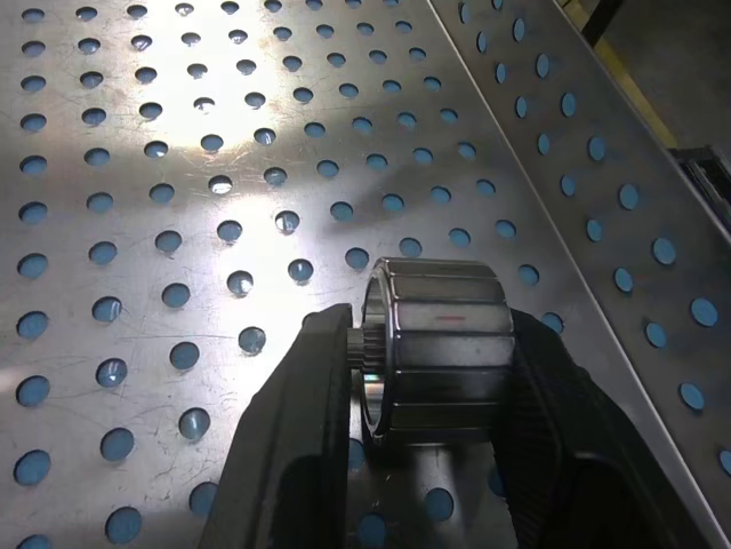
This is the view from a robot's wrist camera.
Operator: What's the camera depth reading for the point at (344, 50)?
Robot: Its depth is about 14.6 centimeters.
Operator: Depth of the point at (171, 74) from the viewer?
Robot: Depth: 13.4 centimeters.
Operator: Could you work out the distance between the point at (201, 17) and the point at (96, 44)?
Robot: Roughly 3.4 centimeters.
